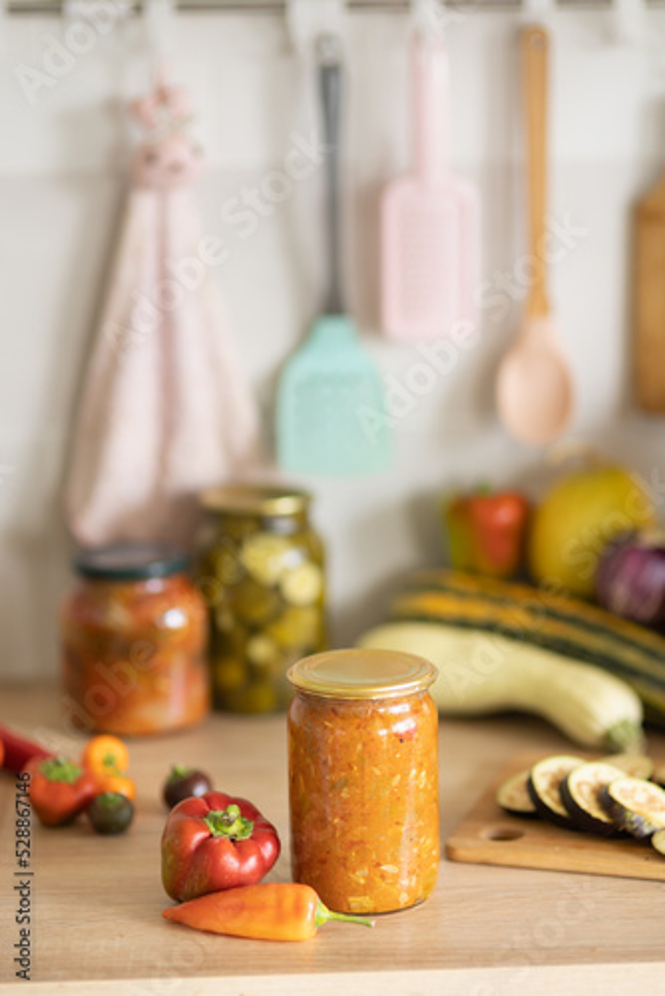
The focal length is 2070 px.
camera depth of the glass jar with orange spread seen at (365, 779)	1.15 meters
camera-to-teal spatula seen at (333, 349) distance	1.54 meters
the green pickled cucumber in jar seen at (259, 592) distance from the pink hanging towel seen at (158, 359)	0.19 meters
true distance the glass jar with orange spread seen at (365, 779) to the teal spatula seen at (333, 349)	0.47 meters
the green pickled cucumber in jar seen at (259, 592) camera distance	1.48 meters
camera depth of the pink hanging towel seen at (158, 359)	1.52 meters
